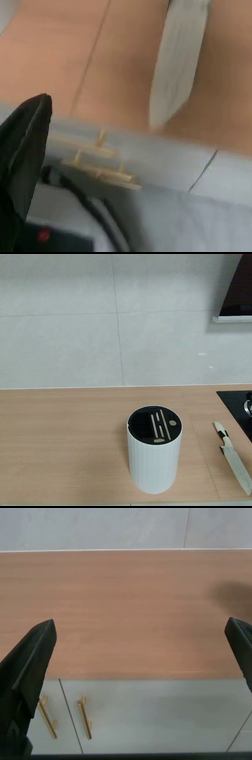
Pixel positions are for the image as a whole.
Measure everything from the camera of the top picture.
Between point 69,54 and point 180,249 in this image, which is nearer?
point 69,54

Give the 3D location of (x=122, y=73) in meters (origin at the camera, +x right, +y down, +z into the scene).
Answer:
(-0.003, -0.057, 0.354)

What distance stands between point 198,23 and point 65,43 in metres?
0.15

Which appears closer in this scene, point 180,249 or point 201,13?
point 201,13

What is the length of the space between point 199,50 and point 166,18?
59 millimetres

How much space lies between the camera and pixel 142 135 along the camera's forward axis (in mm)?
336

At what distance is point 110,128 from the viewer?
1.113 ft

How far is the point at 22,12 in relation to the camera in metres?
0.39

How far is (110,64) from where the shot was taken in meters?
0.36

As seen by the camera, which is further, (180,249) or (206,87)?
(180,249)

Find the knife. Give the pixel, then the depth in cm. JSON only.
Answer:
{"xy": [183, 53], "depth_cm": 33.8}

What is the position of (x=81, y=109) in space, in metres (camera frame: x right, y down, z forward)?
(-0.046, -0.018, 0.347)

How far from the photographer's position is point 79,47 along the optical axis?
369mm

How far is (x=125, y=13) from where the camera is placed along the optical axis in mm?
376

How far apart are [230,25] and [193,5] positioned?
0.05 metres

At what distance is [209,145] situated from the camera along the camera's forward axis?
0.32 m

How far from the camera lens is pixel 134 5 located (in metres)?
0.38

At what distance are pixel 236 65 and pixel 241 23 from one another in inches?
2.10
